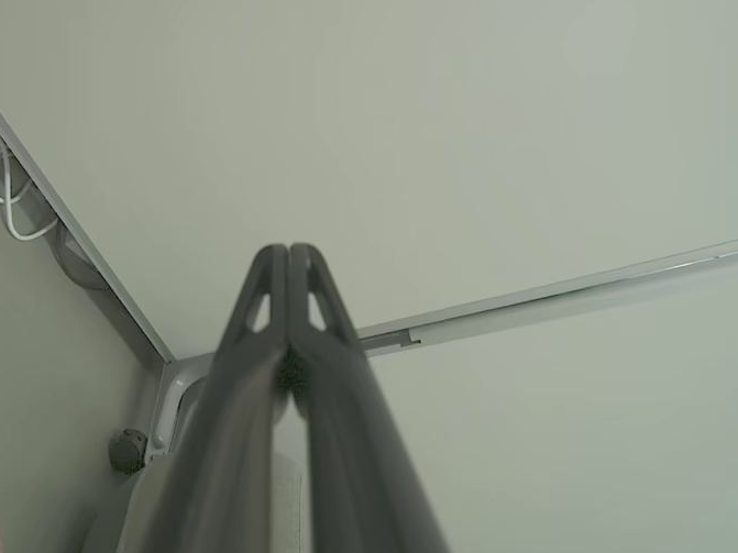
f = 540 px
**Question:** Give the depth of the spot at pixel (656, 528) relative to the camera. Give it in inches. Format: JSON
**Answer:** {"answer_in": 55}

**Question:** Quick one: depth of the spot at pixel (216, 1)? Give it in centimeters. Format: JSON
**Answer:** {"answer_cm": 58}

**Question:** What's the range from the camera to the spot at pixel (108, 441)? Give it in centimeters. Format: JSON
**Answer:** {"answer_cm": 84}

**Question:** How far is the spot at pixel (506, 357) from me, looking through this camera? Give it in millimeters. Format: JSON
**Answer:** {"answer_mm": 1001}

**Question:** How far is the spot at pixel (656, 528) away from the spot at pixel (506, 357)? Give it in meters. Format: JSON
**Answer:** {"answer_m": 0.73}

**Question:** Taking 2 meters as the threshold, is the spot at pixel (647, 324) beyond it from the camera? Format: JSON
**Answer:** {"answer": false}

